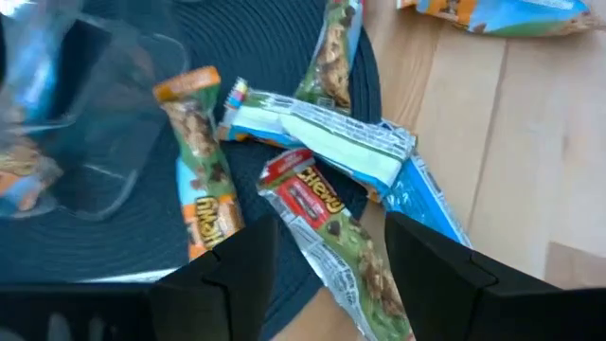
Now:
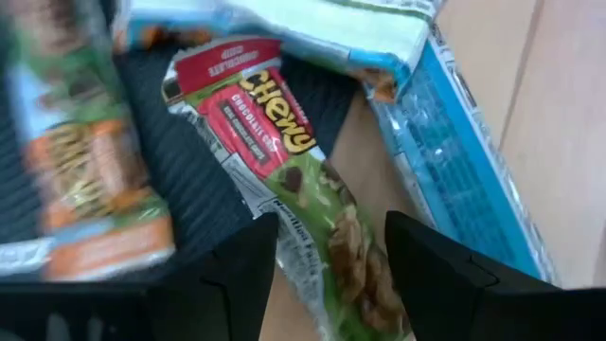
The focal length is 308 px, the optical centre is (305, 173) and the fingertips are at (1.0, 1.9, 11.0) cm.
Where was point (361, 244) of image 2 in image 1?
[377, 263]
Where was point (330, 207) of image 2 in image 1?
[357, 243]
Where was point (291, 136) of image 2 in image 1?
[330, 203]
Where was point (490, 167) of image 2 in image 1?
[451, 228]
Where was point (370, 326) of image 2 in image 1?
[391, 314]
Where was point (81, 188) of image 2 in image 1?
[211, 234]
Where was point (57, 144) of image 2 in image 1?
[200, 209]
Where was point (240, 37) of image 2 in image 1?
[294, 149]
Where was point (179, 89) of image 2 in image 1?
[265, 181]
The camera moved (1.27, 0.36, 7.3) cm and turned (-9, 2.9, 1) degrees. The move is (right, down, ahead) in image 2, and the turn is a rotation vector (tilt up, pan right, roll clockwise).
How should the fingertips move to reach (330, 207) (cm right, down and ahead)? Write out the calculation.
Same point in image 1: (357, 243)
Lens distortion: small, but there's too little parallax to triangulate reliably
Depth by eye ≈ 9.6 cm
Right of the camera = (x - centre x) × depth / focal length = (330 - 305) × 9.6 / 308 = 0.8 cm
Down from the camera = (y - centre y) × depth / focal length = (207 - 173) × 9.6 / 308 = 1.1 cm
From the fingertips = (right, down, depth) - fingertips = (0.8, 1.1, 9.6) - (1.0, 1.9, 11.0) = (-0.2, -0.8, -1.4) cm
Between the fingers? maybe
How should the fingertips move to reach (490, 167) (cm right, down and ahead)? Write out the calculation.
Same point in image 1: (451, 228)
Lens distortion: small
Without the rotation = (451, 228) rotated by (9, -2.9, -1) degrees = (431, 176)
Disparity in x = 431 - 490 = -59 px
Pixels from centre = 431 - 305 = 126 px
Depth = (focal length × move right - pixels from centre × move ahead) / disparity = (308 × 1.27 - 126 × 7.3) / (-59) = (391.16 - 919.8) / (-59) = -528.64 / (-59) = 9.0 cm
Right of the camera = (x - centre x) × depth / focal length = (490 - 305) × 9.0 / 308 = 5.4 cm
Down from the camera = (y - centre y) × depth / focal length = (167 - 173) × 9.0 / 308 = -0.2 cm
From the fingertips = (right, down, depth) - fingertips = (5.4, -0.2, 9.0) - (1.0, 1.9, 11.0) = (4.4, -2.1, -2.0) cm
Between the fingers? no
